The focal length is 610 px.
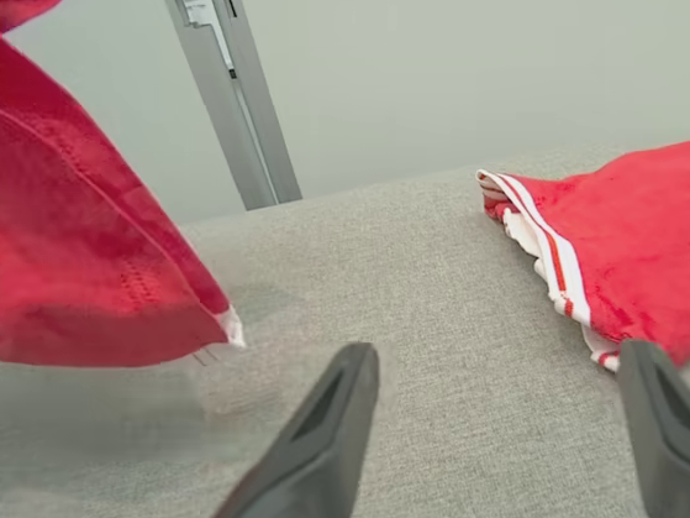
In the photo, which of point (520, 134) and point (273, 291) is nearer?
point (273, 291)

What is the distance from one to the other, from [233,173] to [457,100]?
26.3 centimetres

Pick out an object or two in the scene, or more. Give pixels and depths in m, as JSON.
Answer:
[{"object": "grey metal post", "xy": [200, 33], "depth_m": 0.660}]

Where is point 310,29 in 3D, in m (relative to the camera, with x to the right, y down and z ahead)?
(-0.032, -0.230, 0.650)

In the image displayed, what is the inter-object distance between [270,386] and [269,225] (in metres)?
0.172

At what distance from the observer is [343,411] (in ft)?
0.307

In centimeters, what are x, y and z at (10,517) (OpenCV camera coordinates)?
(-13.2, 10.4, 26.1)

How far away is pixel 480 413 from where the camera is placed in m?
0.239

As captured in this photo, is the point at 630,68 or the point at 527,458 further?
the point at 630,68

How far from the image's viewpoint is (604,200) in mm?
309

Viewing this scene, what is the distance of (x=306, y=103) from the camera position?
2.249 ft

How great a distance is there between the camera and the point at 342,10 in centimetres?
63.9

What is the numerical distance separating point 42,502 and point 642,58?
677 mm

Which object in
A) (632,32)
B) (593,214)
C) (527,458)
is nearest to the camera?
(527,458)

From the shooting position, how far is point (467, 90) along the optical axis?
2.194 ft

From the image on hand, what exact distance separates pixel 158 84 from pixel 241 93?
8.0 cm

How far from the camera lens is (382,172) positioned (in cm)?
71.8

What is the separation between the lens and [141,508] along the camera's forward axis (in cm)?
24.5
